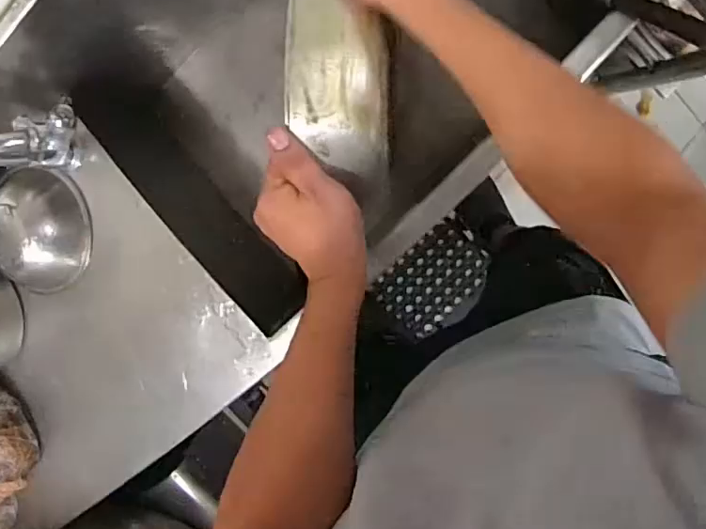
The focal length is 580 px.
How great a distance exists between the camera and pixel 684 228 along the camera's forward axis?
0.964ft

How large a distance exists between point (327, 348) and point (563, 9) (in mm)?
538

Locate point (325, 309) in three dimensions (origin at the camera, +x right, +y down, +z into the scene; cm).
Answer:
(-2.0, 3.3, 43.4)

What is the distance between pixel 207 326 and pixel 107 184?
19.2cm

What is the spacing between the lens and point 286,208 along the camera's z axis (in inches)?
17.01

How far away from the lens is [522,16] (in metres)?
0.68

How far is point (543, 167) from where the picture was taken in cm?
35.8

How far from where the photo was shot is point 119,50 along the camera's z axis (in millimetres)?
620

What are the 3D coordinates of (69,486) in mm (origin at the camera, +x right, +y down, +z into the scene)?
(-375, 320, 690)

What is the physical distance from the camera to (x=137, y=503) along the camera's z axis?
78.6 cm

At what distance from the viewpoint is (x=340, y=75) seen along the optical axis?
0.41m

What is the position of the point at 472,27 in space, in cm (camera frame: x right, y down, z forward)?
(8.4, -15.9, 37.0)

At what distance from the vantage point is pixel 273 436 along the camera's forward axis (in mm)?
403

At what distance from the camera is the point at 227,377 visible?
0.62m
